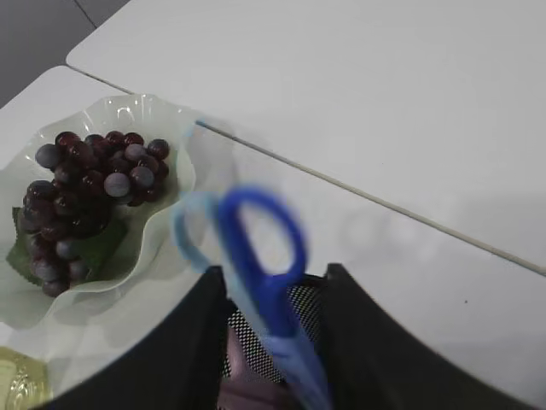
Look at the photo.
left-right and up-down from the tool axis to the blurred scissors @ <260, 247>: left by 0.5 centimeters / down by 9.6 centimeters
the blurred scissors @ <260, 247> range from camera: 31.4 centimeters
